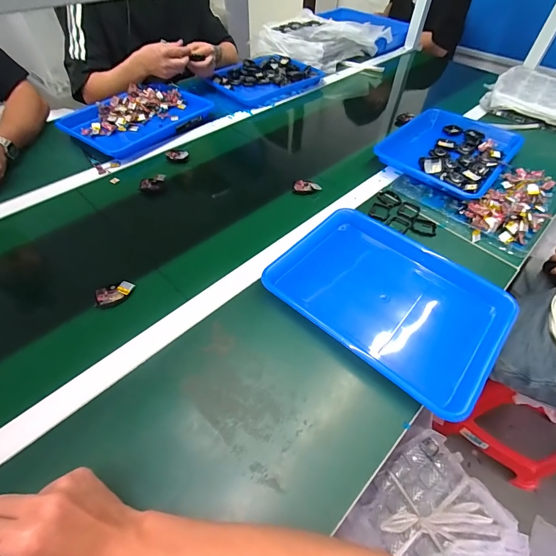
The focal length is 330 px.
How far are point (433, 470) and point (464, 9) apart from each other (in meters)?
1.731

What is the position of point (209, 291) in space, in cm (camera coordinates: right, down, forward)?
(-10.8, 2.1, 51.3)

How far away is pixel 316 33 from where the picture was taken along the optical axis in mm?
1069

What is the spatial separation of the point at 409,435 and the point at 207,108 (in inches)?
40.14

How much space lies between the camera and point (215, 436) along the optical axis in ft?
1.262

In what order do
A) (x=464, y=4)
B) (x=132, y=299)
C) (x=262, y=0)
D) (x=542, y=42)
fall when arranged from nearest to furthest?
(x=132, y=299), (x=542, y=42), (x=464, y=4), (x=262, y=0)

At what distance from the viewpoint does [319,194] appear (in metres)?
0.696

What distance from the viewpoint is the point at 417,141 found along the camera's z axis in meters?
0.862

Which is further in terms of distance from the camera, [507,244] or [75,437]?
[507,244]

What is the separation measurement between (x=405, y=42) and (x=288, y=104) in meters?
0.639

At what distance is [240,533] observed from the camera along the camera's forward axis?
302mm

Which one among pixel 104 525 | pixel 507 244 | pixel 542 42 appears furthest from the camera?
pixel 542 42

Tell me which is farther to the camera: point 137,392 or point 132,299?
point 132,299

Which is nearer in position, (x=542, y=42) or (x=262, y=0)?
(x=542, y=42)

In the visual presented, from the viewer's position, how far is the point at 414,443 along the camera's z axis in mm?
842

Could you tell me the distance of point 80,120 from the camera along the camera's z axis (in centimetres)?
79.0

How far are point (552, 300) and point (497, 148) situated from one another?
1.198ft

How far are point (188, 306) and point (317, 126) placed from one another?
206.6 centimetres

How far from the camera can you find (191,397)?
16.31 inches

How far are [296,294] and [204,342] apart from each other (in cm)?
15.7

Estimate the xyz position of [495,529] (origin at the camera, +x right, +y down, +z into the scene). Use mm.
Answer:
(488, 565, 730)

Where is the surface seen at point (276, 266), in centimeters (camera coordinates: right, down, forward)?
(-0.2, -1.8, 52.6)

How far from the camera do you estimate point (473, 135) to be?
0.805 metres
